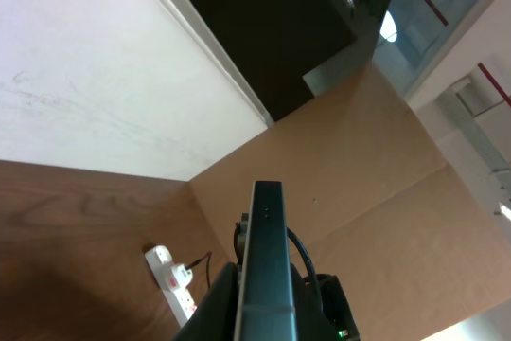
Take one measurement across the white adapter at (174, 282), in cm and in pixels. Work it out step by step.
Real span ≈ 6.7 cm
Endpoints: (162, 289), (191, 274)
Apparent span = √((191 − 162)² + (289 − 274)²) = 33 px
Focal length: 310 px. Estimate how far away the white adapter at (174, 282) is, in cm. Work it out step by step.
Depth = focal length × real span / apparent span = 310 × 6.7 / 33 = 62.9 cm
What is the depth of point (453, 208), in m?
0.920
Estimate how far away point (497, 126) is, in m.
2.898
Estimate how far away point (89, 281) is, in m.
0.501
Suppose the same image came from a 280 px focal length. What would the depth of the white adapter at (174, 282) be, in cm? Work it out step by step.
Depth = focal length × real span / apparent span = 280 × 6.7 / 33 = 56.8 cm
